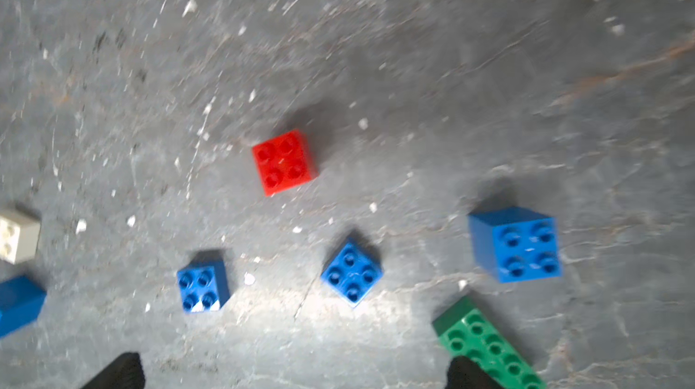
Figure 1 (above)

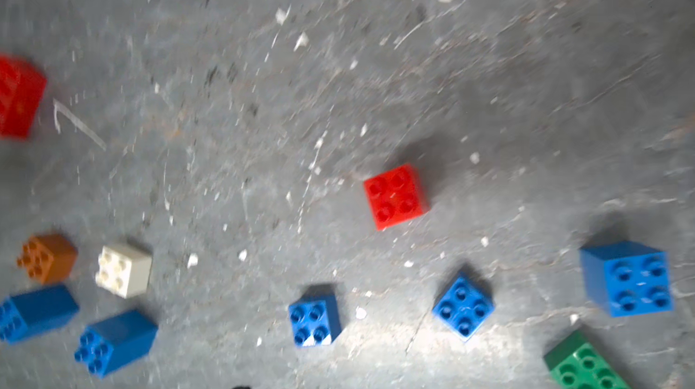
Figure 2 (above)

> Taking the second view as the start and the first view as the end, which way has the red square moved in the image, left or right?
Left
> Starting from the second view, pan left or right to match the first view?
Right
